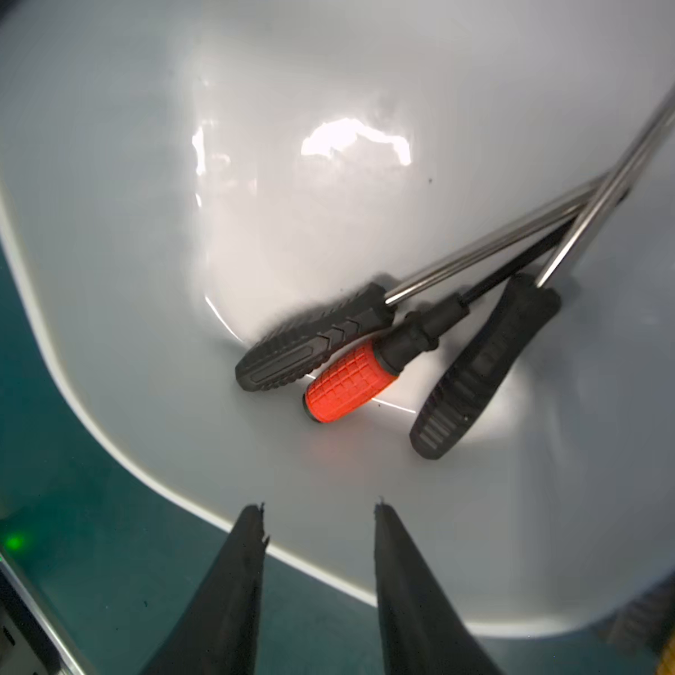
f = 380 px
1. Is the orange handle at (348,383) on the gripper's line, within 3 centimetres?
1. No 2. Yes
2. Yes
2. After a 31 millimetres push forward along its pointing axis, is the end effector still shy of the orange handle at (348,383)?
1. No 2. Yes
2. Yes
